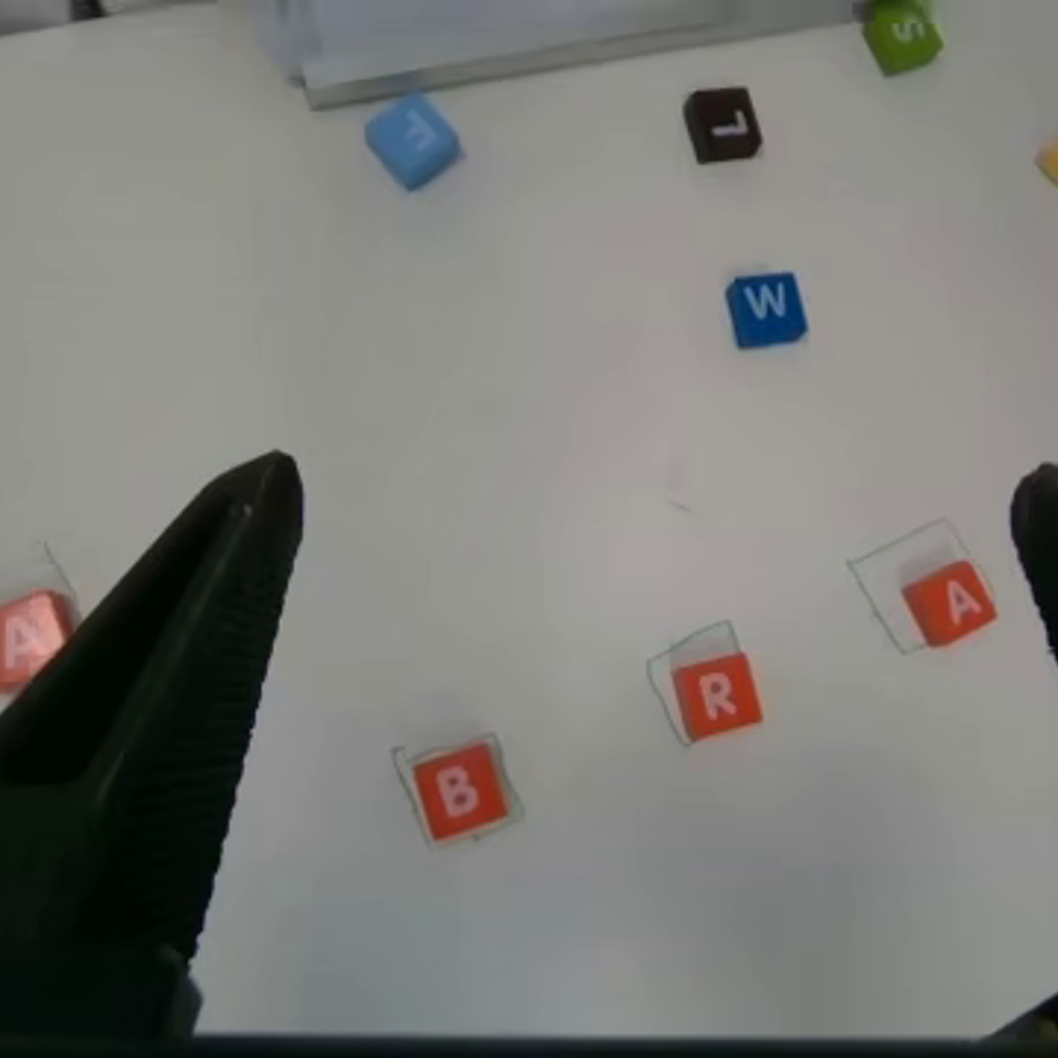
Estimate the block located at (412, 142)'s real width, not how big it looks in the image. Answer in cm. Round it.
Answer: 3
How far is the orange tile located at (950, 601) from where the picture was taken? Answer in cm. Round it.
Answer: 42
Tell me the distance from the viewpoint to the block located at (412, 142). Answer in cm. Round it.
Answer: 41
